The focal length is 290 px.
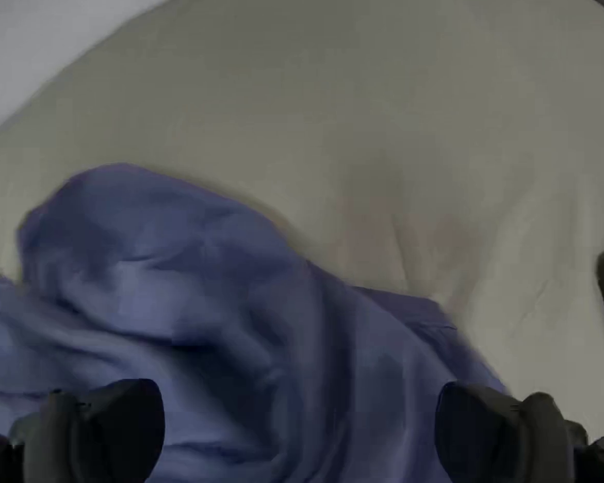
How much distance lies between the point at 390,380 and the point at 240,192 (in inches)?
6.44

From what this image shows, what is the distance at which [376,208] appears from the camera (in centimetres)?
18.1

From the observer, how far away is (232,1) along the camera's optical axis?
15.78 inches

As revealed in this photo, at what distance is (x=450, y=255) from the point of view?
0.16 m

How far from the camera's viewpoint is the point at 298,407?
161mm

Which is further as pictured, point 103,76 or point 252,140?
point 103,76

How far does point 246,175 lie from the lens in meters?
0.22

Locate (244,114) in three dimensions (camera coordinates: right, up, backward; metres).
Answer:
(-0.051, 0.113, -0.244)

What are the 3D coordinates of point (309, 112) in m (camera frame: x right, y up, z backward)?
(0.006, 0.106, -0.226)

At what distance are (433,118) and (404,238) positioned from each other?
0.10 metres

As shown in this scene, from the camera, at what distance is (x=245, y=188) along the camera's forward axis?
0.21m

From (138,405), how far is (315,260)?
0.416ft

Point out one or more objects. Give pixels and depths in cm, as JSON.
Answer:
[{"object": "shirt", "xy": [216, 332], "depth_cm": 19.6}]

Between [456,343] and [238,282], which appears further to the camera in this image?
[238,282]

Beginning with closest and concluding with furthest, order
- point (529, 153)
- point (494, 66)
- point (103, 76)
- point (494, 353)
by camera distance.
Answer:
point (494, 353), point (529, 153), point (494, 66), point (103, 76)

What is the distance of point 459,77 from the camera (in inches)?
8.11

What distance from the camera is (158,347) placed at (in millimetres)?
201

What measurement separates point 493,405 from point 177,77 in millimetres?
412
